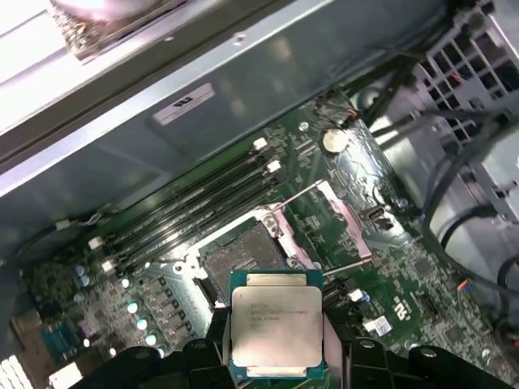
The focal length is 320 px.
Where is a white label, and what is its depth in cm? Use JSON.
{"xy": [191, 100], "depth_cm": 15.5}
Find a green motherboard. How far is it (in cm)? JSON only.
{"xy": [130, 261], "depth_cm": 25.7}
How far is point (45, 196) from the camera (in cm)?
16.5
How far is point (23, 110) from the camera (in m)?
0.290
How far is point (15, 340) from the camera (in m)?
0.225
